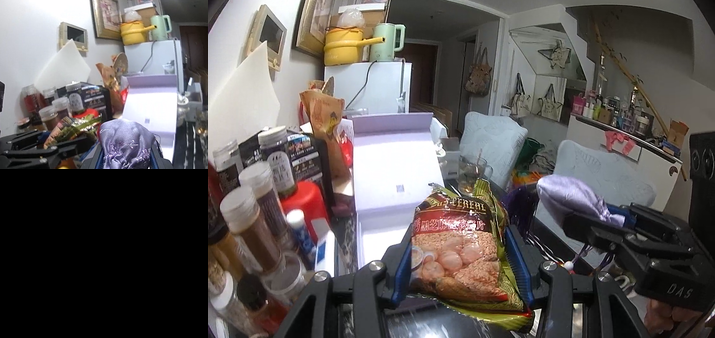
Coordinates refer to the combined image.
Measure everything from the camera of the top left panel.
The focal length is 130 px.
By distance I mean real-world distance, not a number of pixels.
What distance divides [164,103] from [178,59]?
703 mm

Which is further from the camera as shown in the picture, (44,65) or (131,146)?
(44,65)

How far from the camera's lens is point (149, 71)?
1138mm

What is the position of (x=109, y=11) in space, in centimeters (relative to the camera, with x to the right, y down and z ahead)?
(2.6, -67.5, 109.2)

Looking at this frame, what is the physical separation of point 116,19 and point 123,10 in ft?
1.116

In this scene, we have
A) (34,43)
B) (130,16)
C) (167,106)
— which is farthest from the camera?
(130,16)

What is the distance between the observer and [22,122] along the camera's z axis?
1.379 feet

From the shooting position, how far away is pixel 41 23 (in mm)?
565

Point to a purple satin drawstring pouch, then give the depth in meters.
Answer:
(124, 148), 0.093 meters

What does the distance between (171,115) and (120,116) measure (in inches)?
9.33

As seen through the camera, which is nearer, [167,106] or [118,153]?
[118,153]

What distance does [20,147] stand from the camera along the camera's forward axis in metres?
0.147

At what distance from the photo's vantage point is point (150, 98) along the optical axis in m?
0.530

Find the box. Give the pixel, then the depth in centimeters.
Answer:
[151, 107], 50.0 centimeters

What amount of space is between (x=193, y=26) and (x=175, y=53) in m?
3.070

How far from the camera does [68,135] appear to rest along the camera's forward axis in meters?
0.149

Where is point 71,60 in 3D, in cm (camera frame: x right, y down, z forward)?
(-17.5, -13.3, 71.1)

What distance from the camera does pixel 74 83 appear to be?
48.3 centimetres

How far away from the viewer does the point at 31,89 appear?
46.6cm
